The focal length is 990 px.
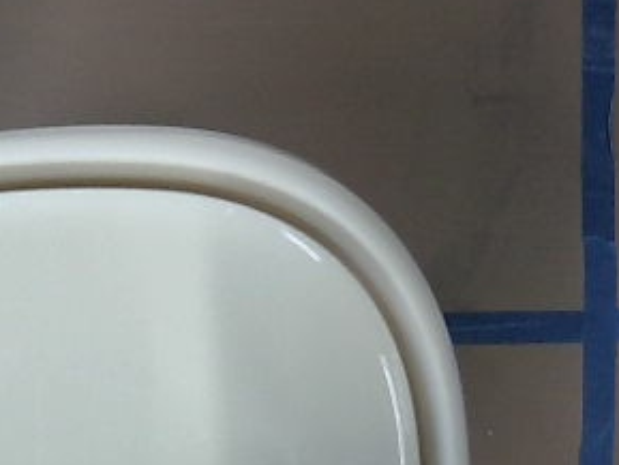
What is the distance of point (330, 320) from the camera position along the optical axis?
17.0 cm

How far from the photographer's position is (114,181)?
165 millimetres

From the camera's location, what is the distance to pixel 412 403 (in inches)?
6.84

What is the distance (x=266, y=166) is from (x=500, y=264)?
0.478ft

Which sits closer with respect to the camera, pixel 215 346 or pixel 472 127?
pixel 215 346

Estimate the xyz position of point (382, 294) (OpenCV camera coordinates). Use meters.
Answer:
(0.012, 0.011, 0.171)

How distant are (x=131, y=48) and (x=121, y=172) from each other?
0.427ft

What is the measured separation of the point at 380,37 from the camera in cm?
28.9

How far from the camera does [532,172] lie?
11.65 inches

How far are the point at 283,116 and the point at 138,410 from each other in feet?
0.452

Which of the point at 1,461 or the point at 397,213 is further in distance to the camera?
the point at 397,213

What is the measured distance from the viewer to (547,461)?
0.305m

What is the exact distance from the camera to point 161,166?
0.164 metres

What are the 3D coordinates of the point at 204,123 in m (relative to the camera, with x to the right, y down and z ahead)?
(-0.031, -0.032, 0.289)

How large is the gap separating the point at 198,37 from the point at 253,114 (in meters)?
0.028

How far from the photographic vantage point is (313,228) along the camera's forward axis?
0.168m

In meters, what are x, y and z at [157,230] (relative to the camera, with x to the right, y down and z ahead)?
(-0.026, 0.000, 0.165)

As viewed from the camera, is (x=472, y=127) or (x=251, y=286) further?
(x=472, y=127)

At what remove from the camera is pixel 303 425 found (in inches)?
6.78

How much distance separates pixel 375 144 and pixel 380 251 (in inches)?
4.96

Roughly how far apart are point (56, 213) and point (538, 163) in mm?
172
